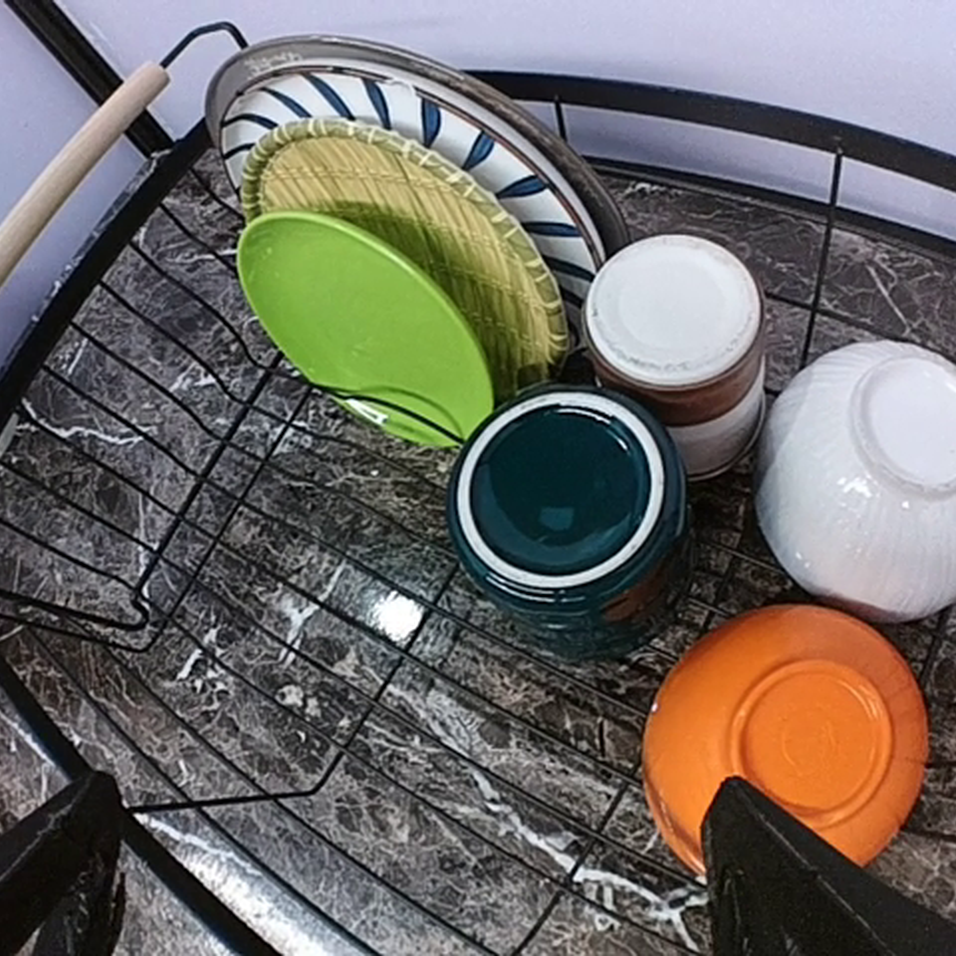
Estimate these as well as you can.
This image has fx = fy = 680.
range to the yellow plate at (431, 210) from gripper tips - 23.7 cm
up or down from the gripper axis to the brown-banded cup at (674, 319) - up
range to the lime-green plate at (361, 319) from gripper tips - 26.8 cm
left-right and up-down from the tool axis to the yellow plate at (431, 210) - 0.7 cm to the right and 7.2 cm up
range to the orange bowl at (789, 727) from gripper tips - 15.5 cm
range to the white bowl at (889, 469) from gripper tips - 20.0 cm
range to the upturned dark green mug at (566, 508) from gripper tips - 13.8 cm
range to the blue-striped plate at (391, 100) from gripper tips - 23.6 cm
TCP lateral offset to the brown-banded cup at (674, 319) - 9.1 cm to the right
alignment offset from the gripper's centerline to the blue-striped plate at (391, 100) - 0.9 cm to the left and 11.6 cm up
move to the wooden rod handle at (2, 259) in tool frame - 19.3 cm to the left, 6.4 cm up and 22.4 cm forward
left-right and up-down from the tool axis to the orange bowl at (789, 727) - 12.1 cm to the right and 6.5 cm down
